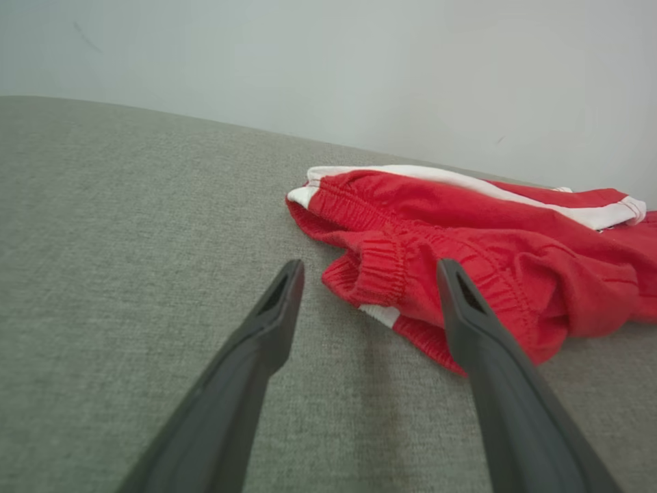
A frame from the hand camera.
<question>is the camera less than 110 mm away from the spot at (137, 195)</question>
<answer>no</answer>
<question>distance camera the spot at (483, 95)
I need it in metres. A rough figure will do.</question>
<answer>0.43</answer>
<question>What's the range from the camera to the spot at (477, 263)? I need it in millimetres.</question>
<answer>125</answer>
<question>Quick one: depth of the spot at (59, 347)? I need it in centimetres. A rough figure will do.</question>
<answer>12</answer>
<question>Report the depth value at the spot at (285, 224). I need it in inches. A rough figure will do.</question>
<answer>7</answer>
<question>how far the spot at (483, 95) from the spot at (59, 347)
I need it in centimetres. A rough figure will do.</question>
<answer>49</answer>
